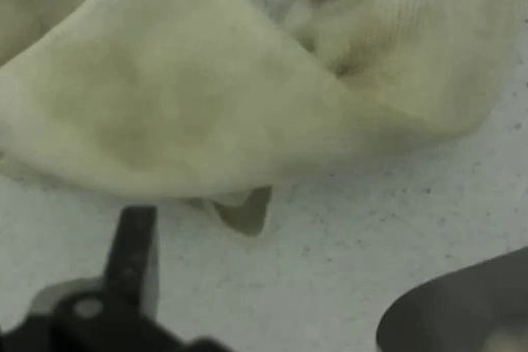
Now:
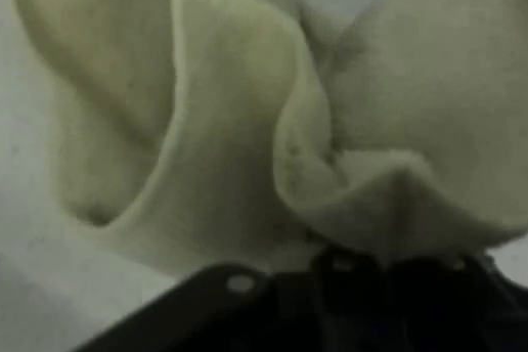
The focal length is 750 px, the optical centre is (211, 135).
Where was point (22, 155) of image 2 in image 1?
out of view
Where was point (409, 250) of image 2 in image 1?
on the gripper
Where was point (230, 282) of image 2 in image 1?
on the gripper
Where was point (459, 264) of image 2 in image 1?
on the gripper
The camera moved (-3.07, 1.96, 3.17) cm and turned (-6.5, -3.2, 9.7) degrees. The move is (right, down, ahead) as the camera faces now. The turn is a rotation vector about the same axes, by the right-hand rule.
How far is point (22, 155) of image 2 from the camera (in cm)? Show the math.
Same point in image 1: out of view, so can't triangulate
Depth ≈ 31.3 cm
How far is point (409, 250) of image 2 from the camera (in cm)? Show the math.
Same point in image 1: it moves with the camera, so can't triangulate
Depth ≈ 13.5 cm
